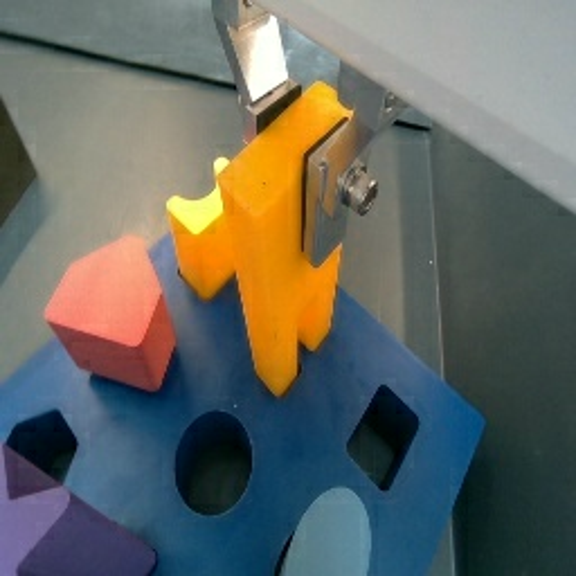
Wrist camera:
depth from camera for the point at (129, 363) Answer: 18.5cm or so.
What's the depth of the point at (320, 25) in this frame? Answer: Approximately 7.9cm.
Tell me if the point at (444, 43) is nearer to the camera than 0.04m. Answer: no
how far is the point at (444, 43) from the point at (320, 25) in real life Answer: Close to 2.8cm.
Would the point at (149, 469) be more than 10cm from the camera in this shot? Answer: yes
